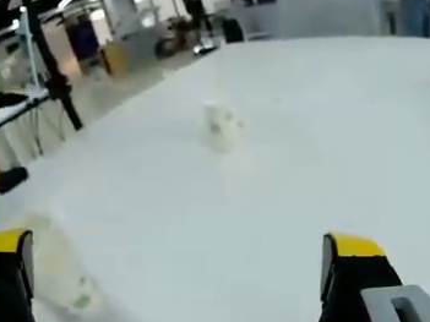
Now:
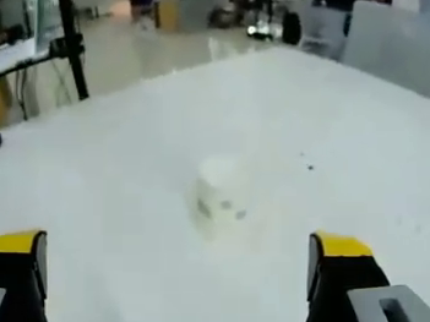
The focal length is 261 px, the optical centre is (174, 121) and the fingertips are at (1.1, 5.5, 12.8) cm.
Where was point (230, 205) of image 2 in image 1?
[232, 116]
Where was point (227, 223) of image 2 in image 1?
[233, 132]
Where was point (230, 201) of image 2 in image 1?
[231, 113]
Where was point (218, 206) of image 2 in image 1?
[224, 118]
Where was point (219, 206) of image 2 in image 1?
[225, 118]
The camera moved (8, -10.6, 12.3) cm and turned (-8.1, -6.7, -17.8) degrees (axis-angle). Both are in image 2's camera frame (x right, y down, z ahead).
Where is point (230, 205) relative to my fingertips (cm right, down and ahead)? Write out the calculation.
Same point in image 1: (232, 116)
Lens distortion: small
Corrected for the turn = (232, 116) rotated by (8.1, 6.7, 17.8) degrees = (270, 102)
Shift in y = 102 - 205 = -103 px
Pixels from centre = 102 - 121 = -19 px
Depth = (focal length * move down - pixels from centre * move ahead) / shift = (261 * (-10.6) - (-19) * 12.3) / (-103) = (-2766.6 - (-233.7)) / (-103) = -2532.9 / (-103) = 24.6 cm
Right of the camera: about 5.6 cm
Down from the camera: about 8.3 cm
Offset = (right, down, depth) - fingertips = (5.6, 8.3, 24.6) - (1.1, 5.5, 12.8) = (4.5, 2.8, 11.8) cm
Between the fingers? no
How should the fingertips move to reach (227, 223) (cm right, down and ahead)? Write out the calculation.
Same point in image 1: (233, 132)
Lens distortion: small
Corrected for the turn = (233, 132) rotated by (8.1, 6.7, 17.8) degrees = (265, 118)
Shift in y = 118 - 223 = -105 px
Pixels from centre = 118 - 121 = -3 px
Depth = (focal length * move down - pixels from centre * move ahead) / shift = (261 * (-10.6) - (-3) * 12.3) / (-105) = (-2766.6 - (-36.9)) / (-105) = -2729.7 / (-105) = 26.0 cm
Right of the camera: about 5.6 cm
Down from the camera: about 10.9 cm
Offset = (right, down, depth) - fingertips = (5.6, 10.9, 26.0) - (1.1, 5.5, 12.8) = (4.5, 5.4, 13.2) cm
Between the fingers? no
